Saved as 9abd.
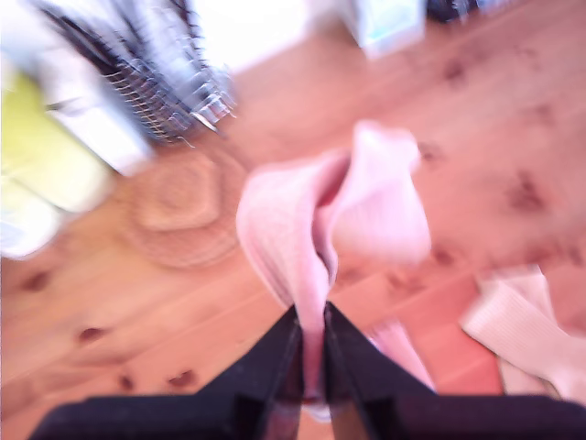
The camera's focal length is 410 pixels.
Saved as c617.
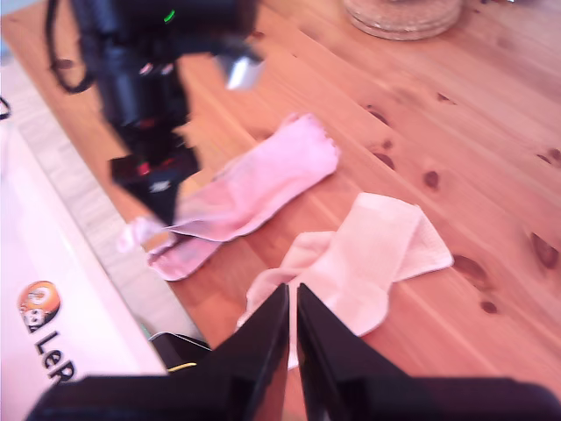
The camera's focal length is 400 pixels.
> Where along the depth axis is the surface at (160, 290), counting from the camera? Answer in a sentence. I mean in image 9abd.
The camera depth at the surface at (160, 290) is 22.2 inches.
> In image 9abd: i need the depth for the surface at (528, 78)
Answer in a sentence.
The surface at (528, 78) lies at roughly 23.0 inches from the camera.
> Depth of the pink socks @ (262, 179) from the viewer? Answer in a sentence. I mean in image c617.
The estimated depth of the pink socks @ (262, 179) from the camera is 17.6 inches.
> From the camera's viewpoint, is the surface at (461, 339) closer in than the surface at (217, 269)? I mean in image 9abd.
yes
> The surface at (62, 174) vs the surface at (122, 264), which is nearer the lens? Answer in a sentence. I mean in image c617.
Weighing the surface at (62, 174) against the surface at (122, 264) for camera distance, the nearer is the surface at (122, 264).
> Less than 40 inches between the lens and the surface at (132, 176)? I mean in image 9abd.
yes
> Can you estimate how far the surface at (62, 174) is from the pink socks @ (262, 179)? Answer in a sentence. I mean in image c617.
Going straight from the pink socks @ (262, 179) to the surface at (62, 174) covers 9.5 inches.
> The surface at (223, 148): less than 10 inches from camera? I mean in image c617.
no
